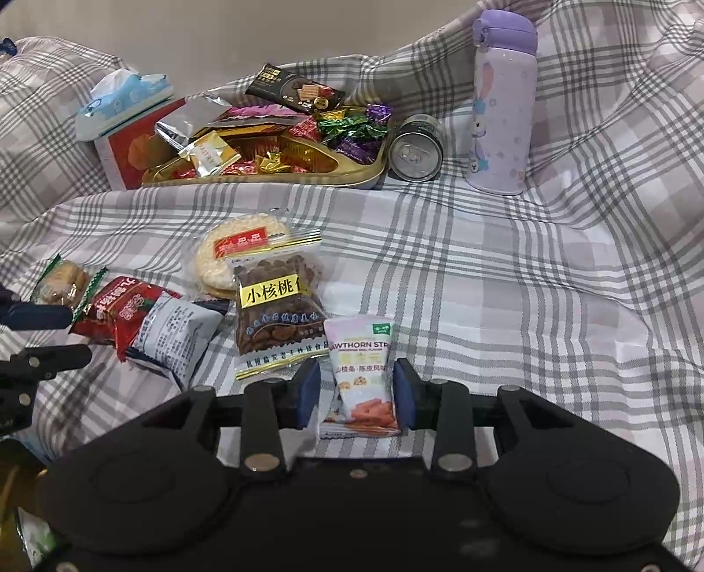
Prompt: Which one is more distant from the lens: the grey-blue packet at (176, 339) or the tissue box at (123, 101)?
Response: The tissue box

Prompt: Depth estimate for the gold tray at (352, 176), please.
Response: About 11 inches

Prompt: Of the walnut packet at (277, 308) and the round rice cracker at (214, 265), which is a longer way from the camera?
Response: The round rice cracker

Prompt: In the actual world, the drink can at (416, 150) is how far from the white hawthorn strip packet at (361, 379)?
Response: About 10 inches

Prompt: How far into the scene is the purple flask at (502, 106), counting from the camera?
Response: About 10 inches

Prompt: Depth reading at the drink can at (416, 150)?
Response: About 12 inches

Prompt: So how far away from us is the red box at (132, 154) in this picture?
Response: About 14 inches

Prompt: Let me know the depth of the white hawthorn strip packet at (361, 379).
Response: About 6 inches

